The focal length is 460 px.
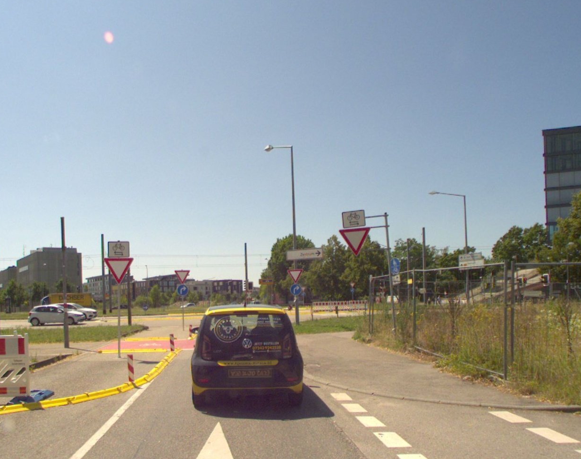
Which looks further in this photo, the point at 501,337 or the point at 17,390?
the point at 501,337

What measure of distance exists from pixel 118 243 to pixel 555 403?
1065 centimetres

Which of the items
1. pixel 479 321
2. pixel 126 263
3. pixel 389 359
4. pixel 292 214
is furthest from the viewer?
pixel 292 214

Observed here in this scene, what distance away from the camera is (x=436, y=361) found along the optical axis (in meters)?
9.41

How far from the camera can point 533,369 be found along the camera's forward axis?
7.88 metres

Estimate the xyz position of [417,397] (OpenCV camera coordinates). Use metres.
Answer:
(1.88, 2.52, 7.01)

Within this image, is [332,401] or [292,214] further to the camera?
[292,214]

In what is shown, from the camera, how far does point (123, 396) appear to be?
6838 millimetres

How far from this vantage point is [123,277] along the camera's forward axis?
1263 cm

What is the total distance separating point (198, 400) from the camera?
5.84 metres

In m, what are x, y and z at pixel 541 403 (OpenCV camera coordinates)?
(3.38, 2.38, 6.65)

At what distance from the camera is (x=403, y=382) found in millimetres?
8008

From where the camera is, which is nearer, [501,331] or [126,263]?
[501,331]

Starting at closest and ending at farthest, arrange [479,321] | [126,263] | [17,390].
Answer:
[17,390], [479,321], [126,263]

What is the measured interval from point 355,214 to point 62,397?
9249mm

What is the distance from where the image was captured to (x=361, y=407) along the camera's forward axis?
6402 millimetres

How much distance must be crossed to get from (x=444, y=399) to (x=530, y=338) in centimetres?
278

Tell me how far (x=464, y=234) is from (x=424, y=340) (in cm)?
3213

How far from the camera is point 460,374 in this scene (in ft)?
27.4

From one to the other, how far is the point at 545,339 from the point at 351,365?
381 cm

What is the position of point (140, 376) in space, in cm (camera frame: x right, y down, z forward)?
(-295, 281, 833)

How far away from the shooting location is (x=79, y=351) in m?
13.0

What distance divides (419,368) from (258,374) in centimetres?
436
